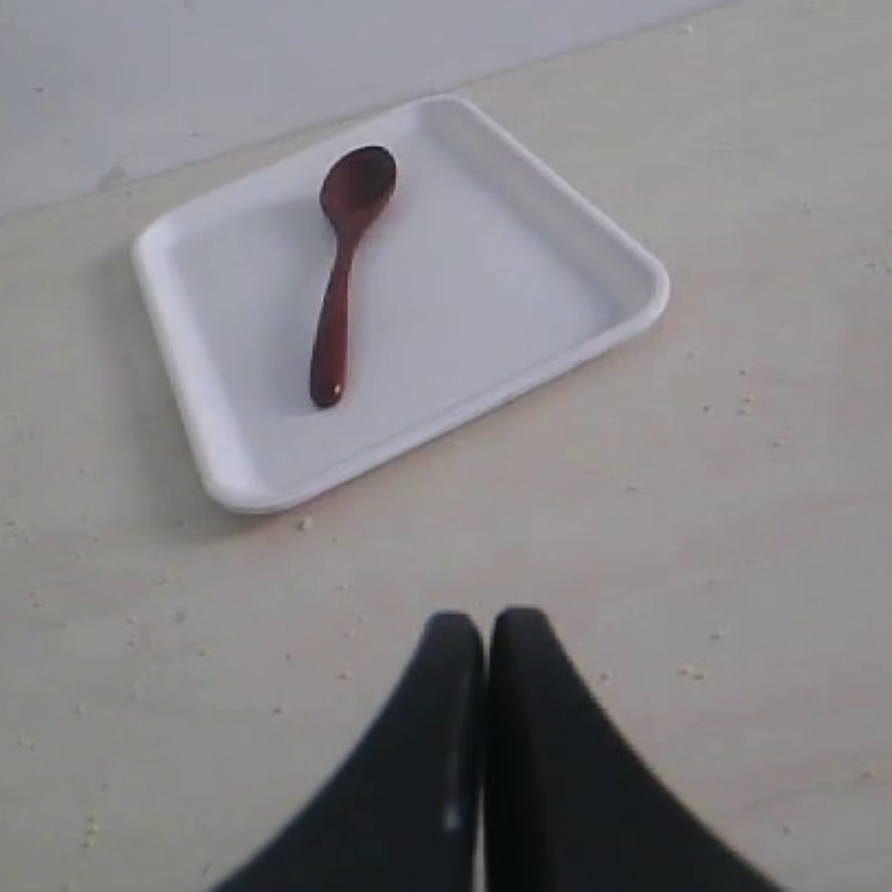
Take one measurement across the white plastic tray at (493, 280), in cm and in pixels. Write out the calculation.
True size ≈ 19.8 cm
Edge pixels: (174, 386), (576, 193)
Size in the image = sqrt((576 - 174)^2 + (386 - 193)^2) = 446 px
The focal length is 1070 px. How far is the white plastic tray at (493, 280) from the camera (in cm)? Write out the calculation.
Distance from the camera = focal length * true size / size in the image = 1070 * 19.8 / 446 = 47.5 cm
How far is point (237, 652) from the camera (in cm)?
35.1
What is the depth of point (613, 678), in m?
0.307
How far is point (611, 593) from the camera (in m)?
0.329
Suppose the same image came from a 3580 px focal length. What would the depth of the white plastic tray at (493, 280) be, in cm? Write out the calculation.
Distance from the camera = focal length * true size / size in the image = 3580 * 19.8 / 446 = 158.9 cm
